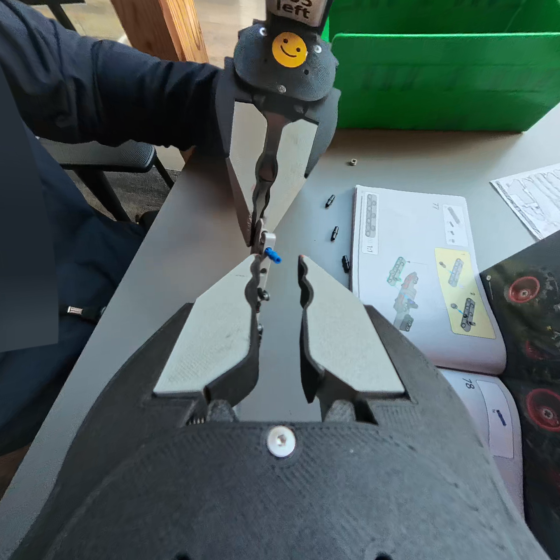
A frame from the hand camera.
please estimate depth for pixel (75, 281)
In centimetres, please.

roughly 26.3 cm

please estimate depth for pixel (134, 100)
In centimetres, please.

roughly 29.0 cm

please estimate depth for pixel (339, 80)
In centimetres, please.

roughly 26.9 cm

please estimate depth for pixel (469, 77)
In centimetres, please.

roughly 25.6 cm

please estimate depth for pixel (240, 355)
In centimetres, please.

roughly 7.3 cm

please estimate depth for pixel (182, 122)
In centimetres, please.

roughly 29.9 cm

